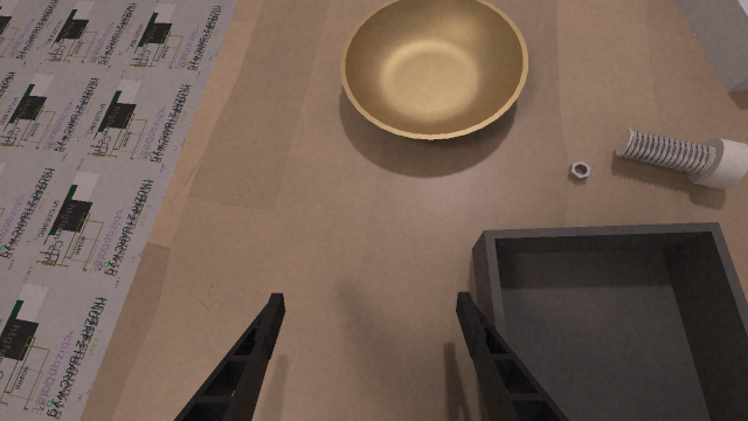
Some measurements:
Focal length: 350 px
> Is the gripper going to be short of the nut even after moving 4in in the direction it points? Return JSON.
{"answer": false}
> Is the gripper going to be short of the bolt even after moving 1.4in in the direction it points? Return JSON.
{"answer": true}
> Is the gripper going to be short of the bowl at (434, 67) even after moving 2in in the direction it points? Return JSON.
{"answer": true}
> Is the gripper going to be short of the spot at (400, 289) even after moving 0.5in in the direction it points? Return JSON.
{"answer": true}
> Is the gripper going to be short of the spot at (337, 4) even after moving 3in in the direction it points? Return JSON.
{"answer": true}
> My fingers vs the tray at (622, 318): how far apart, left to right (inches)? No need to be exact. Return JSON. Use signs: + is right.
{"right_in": 5}
